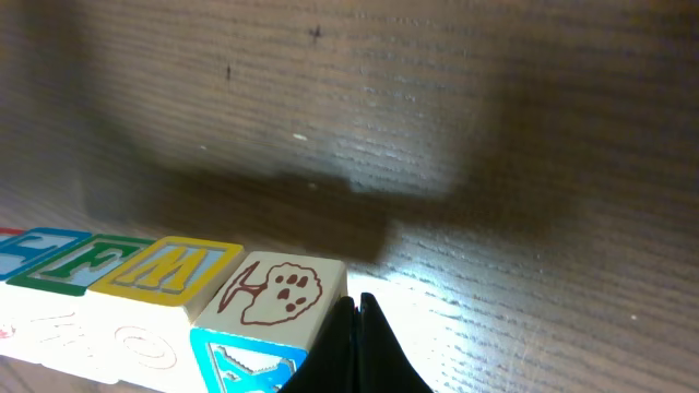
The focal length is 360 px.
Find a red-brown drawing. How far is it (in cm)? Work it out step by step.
Pixel: (289, 290)
Opposite edges: (225, 291), (320, 295)
Size in pixels = √((320 − 225)² + (295 − 291)²) = 95 px
Actual size ≈ 2.6 cm
Distance from the camera = focal length × actual size / size in pixels = 360 × 2.6 / 95 = 9.9 cm
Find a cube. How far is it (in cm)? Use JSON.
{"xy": [49, 287], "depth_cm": 10.0}
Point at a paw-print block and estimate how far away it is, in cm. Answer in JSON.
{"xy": [256, 328], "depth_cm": 8.3}
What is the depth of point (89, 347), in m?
0.102
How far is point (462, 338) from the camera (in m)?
0.119
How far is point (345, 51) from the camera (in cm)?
11.5
